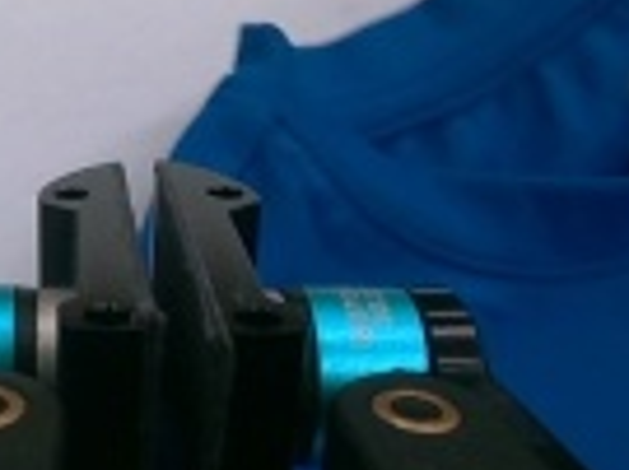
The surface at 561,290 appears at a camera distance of 7.4 inches.
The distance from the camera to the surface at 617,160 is 8.2 inches.
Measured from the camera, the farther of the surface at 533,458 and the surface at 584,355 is the surface at 584,355.
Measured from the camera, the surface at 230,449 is 3.4 inches away.
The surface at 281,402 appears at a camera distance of 3.4 inches.
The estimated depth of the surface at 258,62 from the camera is 7.6 inches.
